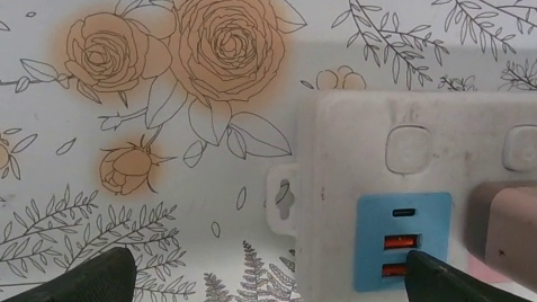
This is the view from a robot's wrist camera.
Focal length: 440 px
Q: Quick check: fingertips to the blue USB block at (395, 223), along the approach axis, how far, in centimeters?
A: 0.8 cm
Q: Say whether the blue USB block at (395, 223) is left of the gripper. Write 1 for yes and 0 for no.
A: 0
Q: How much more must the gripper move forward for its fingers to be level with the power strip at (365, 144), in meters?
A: 0.022 m
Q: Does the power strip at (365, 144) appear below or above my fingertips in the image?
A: above
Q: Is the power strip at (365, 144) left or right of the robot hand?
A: right
